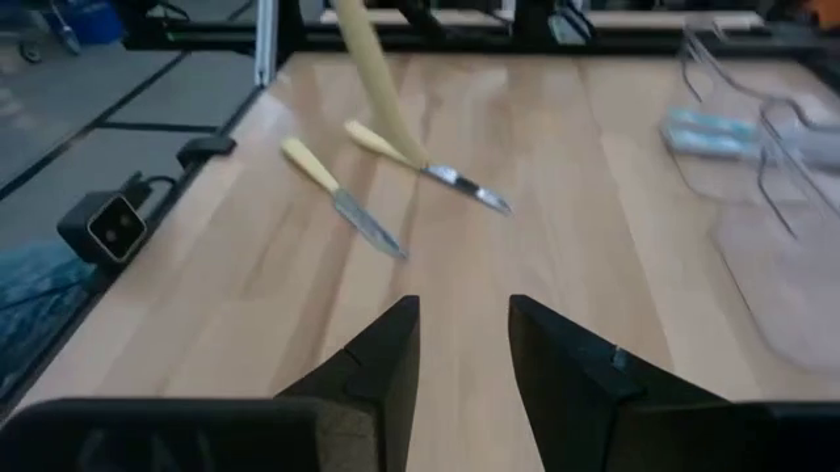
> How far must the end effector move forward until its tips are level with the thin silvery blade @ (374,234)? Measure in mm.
approx. 244 millimetres
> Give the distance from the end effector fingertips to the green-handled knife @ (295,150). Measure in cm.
approx. 37.4 centimetres
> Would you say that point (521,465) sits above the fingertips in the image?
no
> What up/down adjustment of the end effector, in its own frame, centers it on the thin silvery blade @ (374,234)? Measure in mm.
down 69 millimetres
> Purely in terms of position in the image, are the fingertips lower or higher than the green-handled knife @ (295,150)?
lower
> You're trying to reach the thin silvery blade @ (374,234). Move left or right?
left
